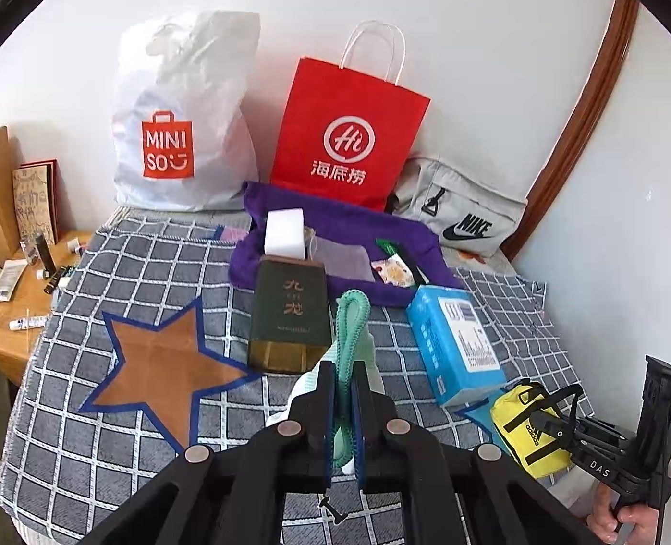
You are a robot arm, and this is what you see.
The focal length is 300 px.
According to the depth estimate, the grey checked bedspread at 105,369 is 22.4 centimeters from the camera.
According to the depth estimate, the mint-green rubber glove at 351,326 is 11.8 centimeters from the camera.
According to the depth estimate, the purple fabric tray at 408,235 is 56.6 centimeters from the camera.
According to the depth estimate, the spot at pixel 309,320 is 28.4 centimeters from the camera.
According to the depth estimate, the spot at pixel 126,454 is 17.7 centimeters from the camera.
